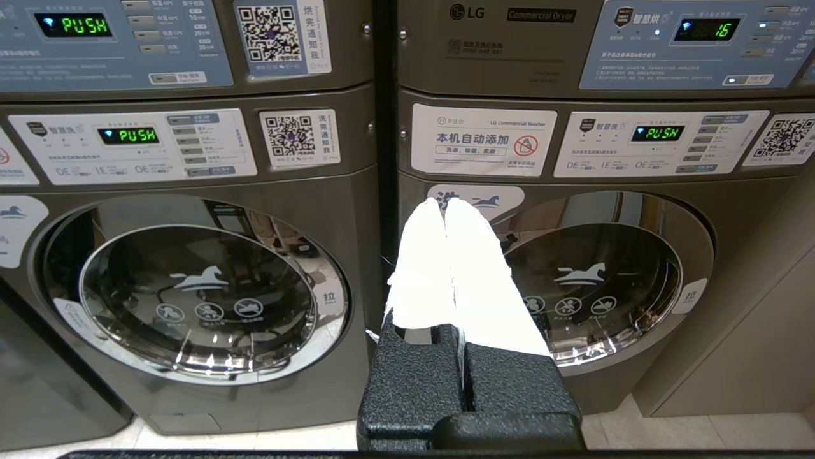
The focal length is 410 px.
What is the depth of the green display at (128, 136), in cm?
51.2
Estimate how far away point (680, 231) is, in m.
0.724
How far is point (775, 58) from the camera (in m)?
0.513
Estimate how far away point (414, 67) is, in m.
0.522
